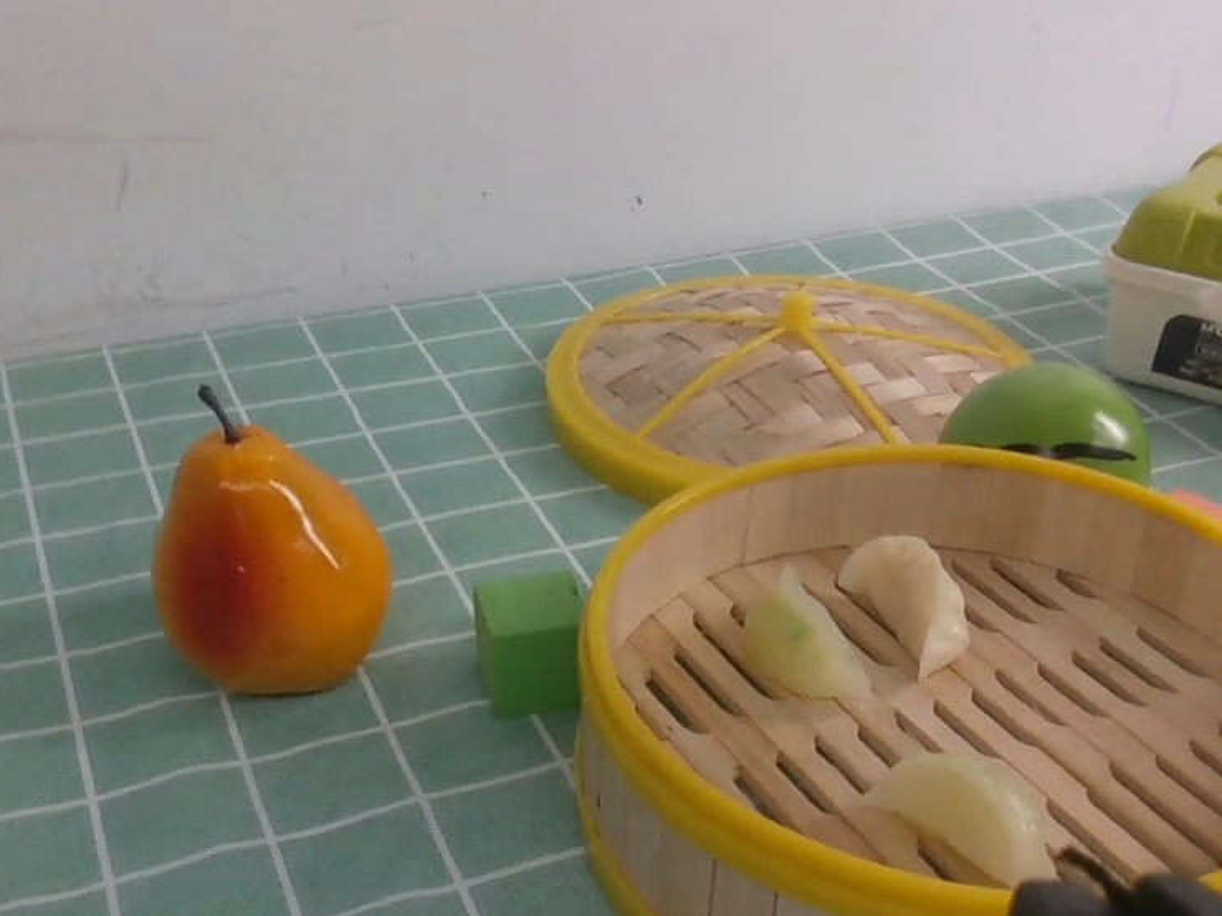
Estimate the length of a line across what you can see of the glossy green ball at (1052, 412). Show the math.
Real span ≈ 6.4 cm
Opposite edges: (966, 395), (1146, 432)
Span in pixels = √((1146 - 966)² + (432 - 395)²) = 184 px
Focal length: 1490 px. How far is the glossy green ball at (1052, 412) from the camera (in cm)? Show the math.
Depth = focal length × real span / span in pixels = 1490 × 6.4 / 184 = 51.8 cm
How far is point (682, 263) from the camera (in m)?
0.820
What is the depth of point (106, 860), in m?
0.442
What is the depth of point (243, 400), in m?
0.694
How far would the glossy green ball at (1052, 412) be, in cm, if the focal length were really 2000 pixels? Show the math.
Depth = focal length × real span / span in pixels = 2000 × 6.4 / 184 = 69.6 cm
